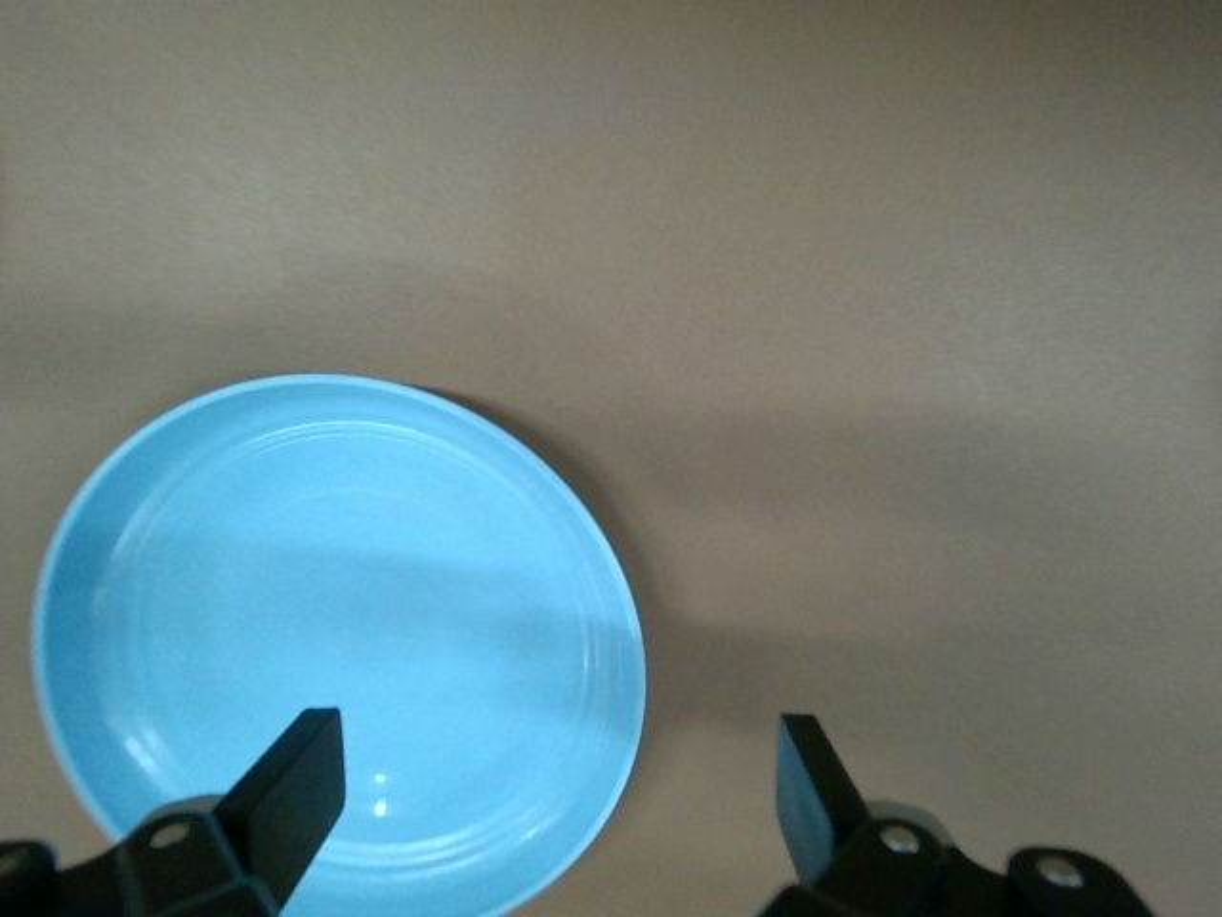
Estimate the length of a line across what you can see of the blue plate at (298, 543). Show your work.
Actual span ≈ 19.9 cm
Edges: (35, 645), (642, 645)
Span in the image = 642 − 35 = 607 px
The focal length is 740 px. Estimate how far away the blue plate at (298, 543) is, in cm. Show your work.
Distance = focal length × actual span ÷ span in the image = 740 × 19.9 ÷ 607 = 24.3 cm
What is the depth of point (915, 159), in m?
0.232
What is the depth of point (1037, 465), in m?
0.248
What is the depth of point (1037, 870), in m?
0.096
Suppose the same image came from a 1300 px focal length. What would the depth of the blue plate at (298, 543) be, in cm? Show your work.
Distance = focal length × actual span ÷ span in the image = 1300 × 19.9 ÷ 607 = 42.6 cm
